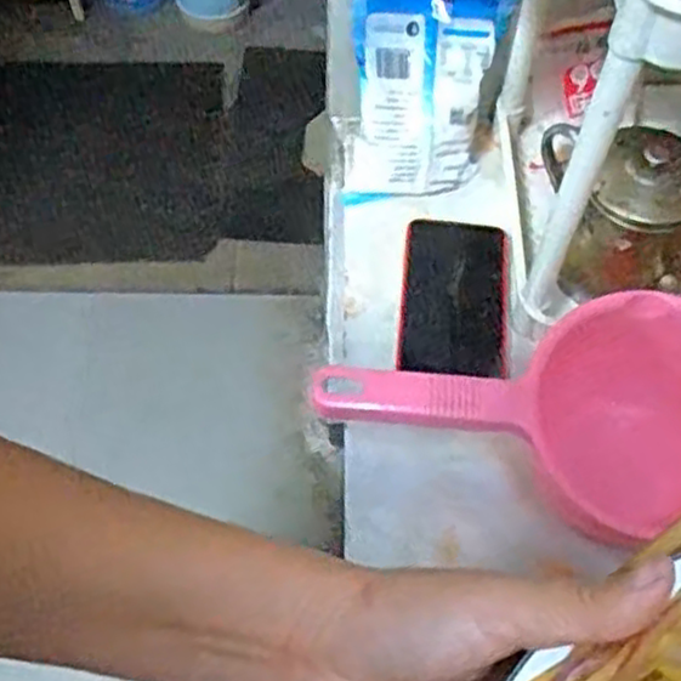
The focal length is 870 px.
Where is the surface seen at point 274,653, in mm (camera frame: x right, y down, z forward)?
(-20, 96, 270)

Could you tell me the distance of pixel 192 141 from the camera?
1.81 meters

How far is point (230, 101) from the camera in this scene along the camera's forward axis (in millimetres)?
1821

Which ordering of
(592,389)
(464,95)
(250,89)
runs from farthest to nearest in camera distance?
(250,89), (464,95), (592,389)

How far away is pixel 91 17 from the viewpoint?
179.2 cm

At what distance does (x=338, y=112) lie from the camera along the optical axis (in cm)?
72.8

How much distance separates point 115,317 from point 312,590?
4.056ft

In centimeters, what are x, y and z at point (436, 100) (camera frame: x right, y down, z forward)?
(7.1, -17.8, 63.4)

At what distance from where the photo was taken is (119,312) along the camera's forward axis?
1453 mm

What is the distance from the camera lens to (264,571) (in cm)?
27.6

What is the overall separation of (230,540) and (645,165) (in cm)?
39.0

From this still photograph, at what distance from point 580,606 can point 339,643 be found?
73 millimetres

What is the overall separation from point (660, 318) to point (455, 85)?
0.23 m

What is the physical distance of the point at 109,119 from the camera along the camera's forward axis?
186.8 centimetres

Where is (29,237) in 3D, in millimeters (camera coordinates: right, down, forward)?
(-694, -231, 1957)

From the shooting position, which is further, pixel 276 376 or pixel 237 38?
pixel 237 38

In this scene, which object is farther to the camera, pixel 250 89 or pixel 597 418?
pixel 250 89

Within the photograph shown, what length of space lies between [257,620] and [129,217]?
1.68m

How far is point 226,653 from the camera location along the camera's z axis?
0.27 metres

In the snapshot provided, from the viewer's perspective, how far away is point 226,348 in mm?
1423

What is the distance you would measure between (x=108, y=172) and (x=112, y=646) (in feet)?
5.50

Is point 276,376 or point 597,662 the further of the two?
point 276,376

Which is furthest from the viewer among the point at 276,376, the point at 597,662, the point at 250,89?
the point at 250,89
